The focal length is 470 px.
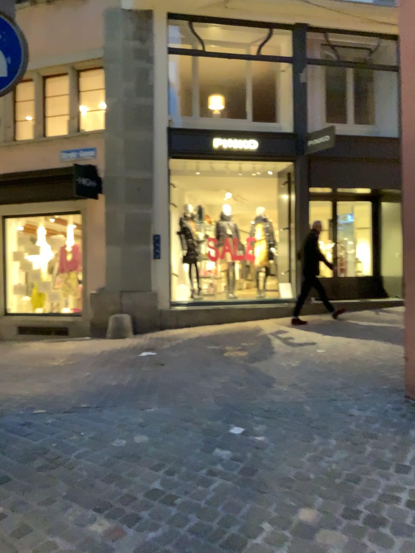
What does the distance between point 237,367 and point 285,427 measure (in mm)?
1671

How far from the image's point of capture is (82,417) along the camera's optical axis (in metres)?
3.36

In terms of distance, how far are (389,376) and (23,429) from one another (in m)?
2.83

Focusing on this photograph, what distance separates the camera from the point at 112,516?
2.10 m

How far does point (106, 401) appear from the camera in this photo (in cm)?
370

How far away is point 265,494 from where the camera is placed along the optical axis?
2.16m

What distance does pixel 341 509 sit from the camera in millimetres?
2016

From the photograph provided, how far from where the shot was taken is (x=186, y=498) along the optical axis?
2174mm

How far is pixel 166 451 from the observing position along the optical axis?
8.76 ft

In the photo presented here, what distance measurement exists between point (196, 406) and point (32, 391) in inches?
64.2

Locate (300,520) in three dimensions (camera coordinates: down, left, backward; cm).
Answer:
(105, -39, -196)

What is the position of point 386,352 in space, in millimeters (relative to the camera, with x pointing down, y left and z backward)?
(782, -1725, -4461)

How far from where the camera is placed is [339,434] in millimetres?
2816

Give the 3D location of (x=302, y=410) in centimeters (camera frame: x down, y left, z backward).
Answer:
(99, -68, -328)

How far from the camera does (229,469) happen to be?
95.4 inches
